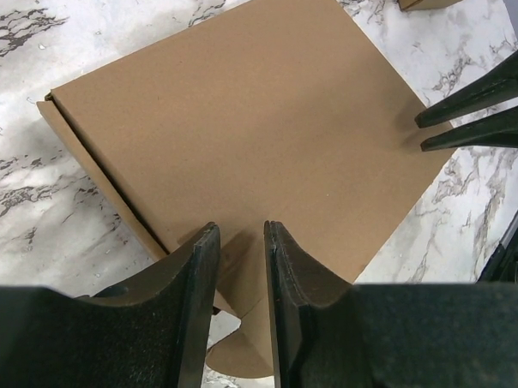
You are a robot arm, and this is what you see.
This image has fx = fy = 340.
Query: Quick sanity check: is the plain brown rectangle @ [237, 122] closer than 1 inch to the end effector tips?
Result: nope
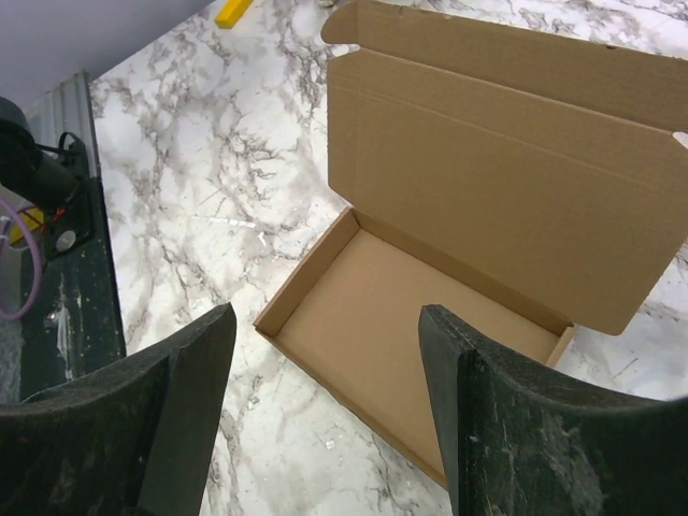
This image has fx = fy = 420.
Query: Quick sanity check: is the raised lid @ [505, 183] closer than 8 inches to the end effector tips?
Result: yep
